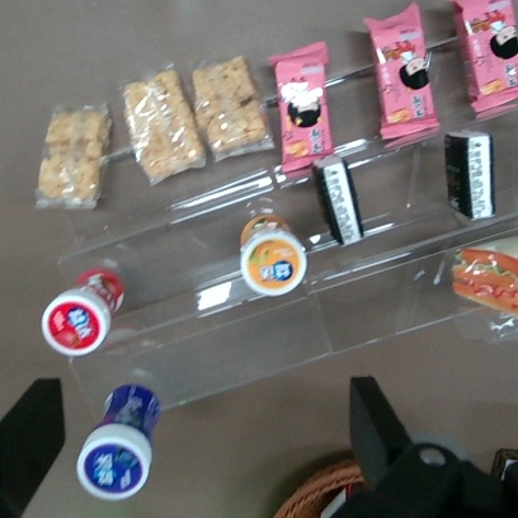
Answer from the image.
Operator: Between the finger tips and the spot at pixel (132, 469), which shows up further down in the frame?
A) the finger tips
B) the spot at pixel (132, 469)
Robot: B
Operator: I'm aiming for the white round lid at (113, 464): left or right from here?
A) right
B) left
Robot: B
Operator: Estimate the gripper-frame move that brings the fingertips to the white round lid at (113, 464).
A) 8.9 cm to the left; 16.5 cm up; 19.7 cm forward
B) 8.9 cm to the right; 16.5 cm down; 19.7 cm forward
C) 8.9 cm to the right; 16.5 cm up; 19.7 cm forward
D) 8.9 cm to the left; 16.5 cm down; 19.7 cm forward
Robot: D
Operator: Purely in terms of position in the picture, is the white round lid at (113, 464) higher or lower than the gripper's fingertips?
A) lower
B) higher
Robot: A
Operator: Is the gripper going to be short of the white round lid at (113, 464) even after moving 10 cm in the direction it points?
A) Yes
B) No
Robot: A
